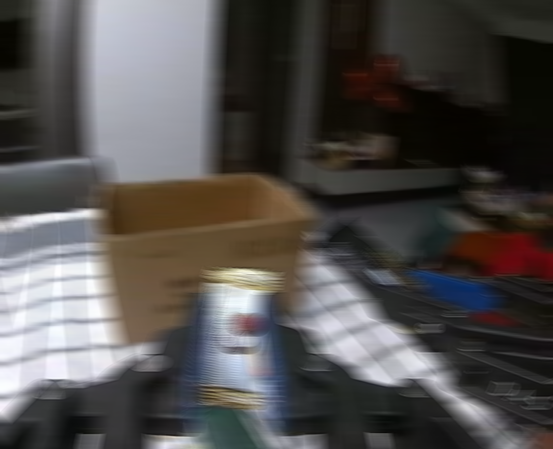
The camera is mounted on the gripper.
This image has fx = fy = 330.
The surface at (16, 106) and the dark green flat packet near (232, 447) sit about 3.666 metres from each other.
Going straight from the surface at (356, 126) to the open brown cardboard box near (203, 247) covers 2.722 metres.
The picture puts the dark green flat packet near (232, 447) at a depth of 0.237 metres.
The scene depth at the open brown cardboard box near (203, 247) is 0.314 metres.
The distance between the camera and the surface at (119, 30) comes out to 1.075 metres.
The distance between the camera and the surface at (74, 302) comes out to 0.382 metres.
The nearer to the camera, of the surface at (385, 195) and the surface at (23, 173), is the surface at (23, 173).
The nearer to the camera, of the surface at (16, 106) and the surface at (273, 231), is the surface at (273, 231).
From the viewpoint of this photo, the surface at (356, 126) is 2.758 metres away.
